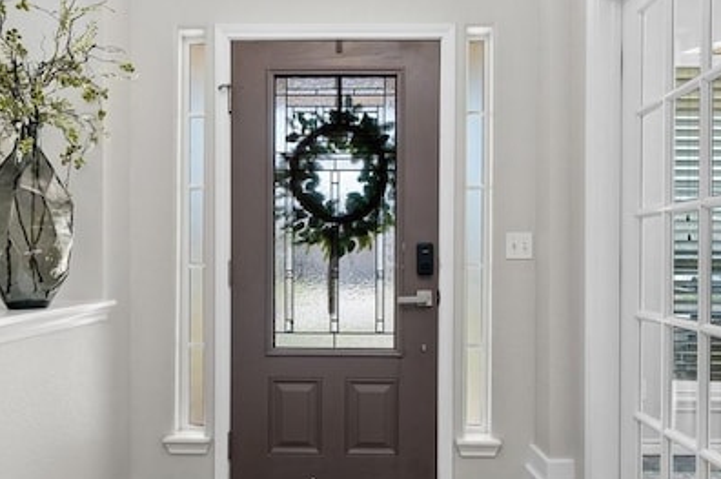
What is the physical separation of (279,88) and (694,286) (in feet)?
6.11

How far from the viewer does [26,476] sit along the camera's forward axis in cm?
210

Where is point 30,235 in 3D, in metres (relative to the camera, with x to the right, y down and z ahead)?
(-1.00, -0.01, 2.24)

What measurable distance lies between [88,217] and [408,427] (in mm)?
1536

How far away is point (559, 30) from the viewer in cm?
288

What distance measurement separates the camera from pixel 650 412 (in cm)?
226

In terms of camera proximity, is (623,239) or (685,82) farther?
(623,239)

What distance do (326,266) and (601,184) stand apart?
1.18 meters

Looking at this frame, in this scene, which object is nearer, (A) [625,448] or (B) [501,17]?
(A) [625,448]

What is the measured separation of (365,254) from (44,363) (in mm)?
1365

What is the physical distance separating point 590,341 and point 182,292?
167cm

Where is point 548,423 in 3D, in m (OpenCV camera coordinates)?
(0.72, 0.71, 2.81)

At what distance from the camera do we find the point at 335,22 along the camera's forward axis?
10.2 ft

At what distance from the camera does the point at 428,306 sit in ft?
10.2

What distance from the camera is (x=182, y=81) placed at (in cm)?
316

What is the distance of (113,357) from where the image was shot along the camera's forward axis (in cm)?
288

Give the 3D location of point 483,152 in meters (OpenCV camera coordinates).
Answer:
(0.52, -0.37, 3.13)

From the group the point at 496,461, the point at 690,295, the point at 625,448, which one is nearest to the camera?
the point at 690,295

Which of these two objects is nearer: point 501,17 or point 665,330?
point 665,330

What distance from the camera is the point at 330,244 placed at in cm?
313

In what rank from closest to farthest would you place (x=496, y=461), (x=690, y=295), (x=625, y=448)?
1. (x=690, y=295)
2. (x=625, y=448)
3. (x=496, y=461)

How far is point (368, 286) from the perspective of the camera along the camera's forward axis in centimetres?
313

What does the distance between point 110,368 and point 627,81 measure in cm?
214
